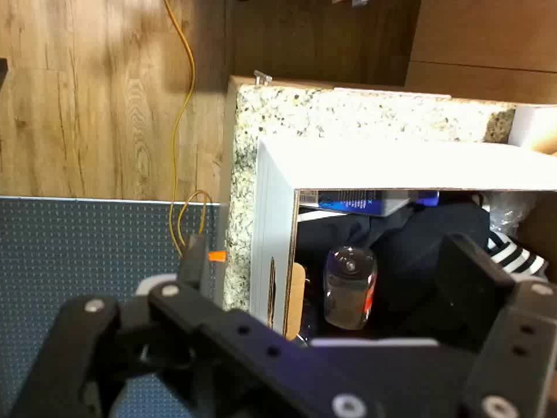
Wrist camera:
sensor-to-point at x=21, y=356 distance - 6 ft
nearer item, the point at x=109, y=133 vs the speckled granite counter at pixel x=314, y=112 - the speckled granite counter at pixel x=314, y=112
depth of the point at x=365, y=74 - 5 ft
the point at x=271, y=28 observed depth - 5 ft
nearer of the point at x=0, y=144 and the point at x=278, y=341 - the point at x=278, y=341
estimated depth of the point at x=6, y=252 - 5 ft
